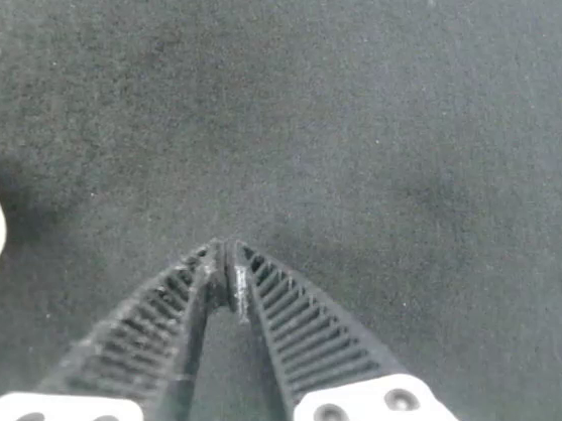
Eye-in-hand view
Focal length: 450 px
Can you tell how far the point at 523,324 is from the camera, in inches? 7.6
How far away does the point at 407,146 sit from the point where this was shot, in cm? 20.4
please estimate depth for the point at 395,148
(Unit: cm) 20.2
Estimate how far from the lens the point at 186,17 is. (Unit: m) 0.194
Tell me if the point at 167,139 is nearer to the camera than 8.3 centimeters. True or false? false
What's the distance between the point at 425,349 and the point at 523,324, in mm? 48
